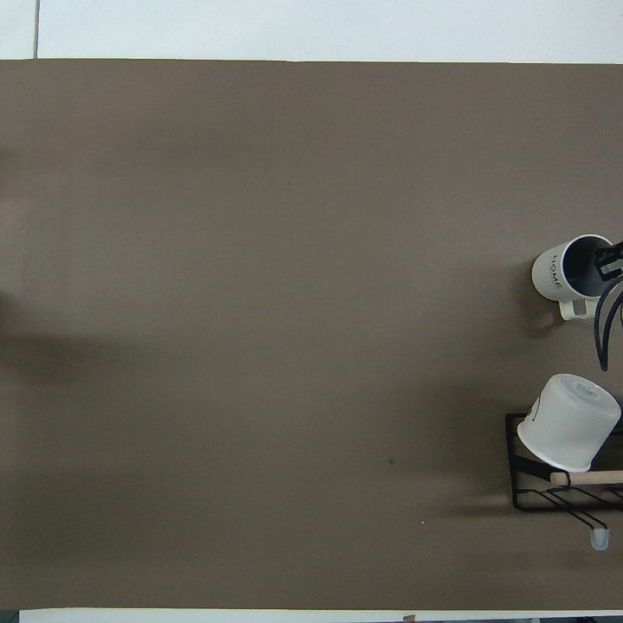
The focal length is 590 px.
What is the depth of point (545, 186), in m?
0.88
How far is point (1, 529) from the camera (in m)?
0.81
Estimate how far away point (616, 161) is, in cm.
88.0
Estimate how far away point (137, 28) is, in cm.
91.2
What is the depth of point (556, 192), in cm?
87.7
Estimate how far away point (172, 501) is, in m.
0.83
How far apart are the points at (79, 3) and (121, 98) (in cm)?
17.2
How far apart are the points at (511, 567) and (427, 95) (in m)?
0.69
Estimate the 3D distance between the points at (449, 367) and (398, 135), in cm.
35.0
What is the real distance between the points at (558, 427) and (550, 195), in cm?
36.2
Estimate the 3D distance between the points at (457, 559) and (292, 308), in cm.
41.6
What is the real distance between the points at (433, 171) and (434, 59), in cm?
17.6
